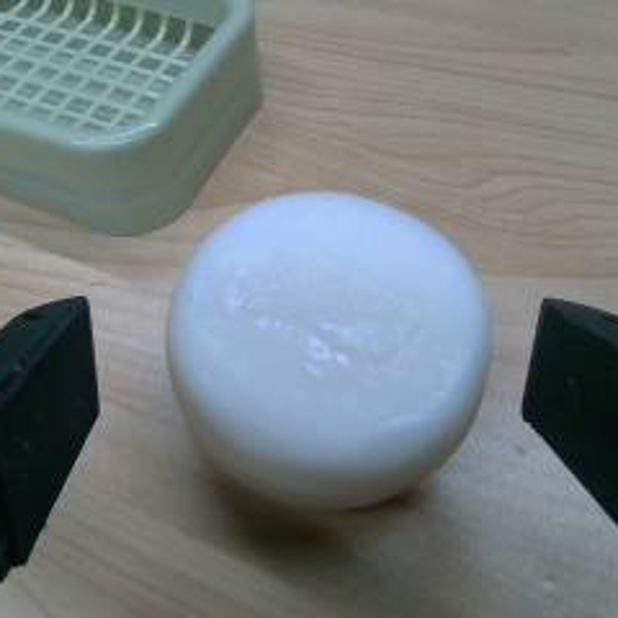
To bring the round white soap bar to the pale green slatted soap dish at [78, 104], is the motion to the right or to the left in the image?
left
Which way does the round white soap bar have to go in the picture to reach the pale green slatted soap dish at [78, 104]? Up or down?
up
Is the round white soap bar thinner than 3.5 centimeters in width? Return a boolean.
false
